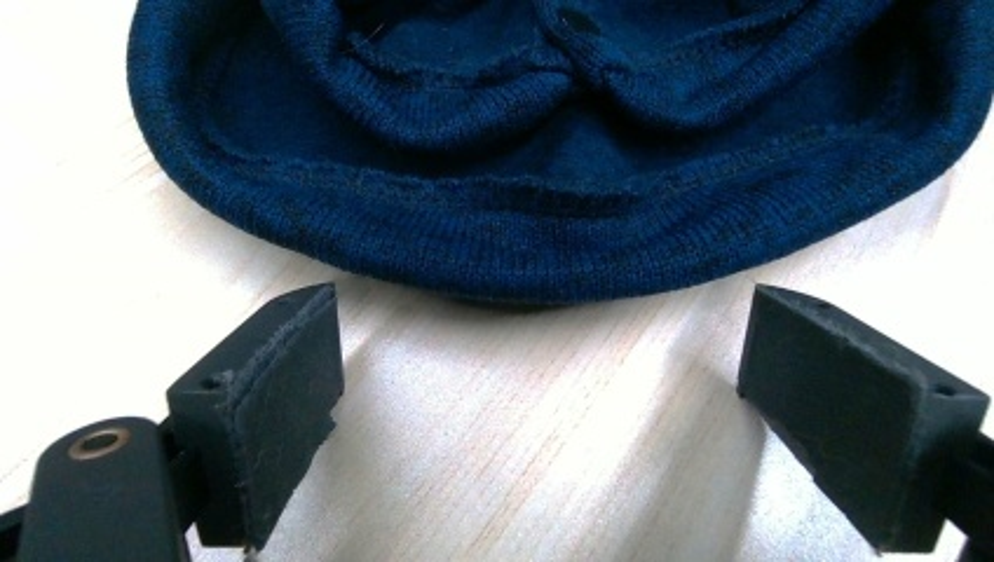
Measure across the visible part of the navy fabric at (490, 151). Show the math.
Actual size: about 16.7 cm
Opposite edges: (153, 151), (962, 151)
Size in the image = 962 - 153 = 809 px
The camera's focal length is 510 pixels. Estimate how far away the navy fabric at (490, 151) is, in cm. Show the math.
Depth = focal length * actual size / size in the image = 510 * 16.7 / 809 = 10.5 cm
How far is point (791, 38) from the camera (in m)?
0.12
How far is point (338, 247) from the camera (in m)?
0.10
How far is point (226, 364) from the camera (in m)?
0.07
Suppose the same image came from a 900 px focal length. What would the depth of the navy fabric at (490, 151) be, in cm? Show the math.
Depth = focal length * actual size / size in the image = 900 * 16.7 / 809 = 18.6 cm
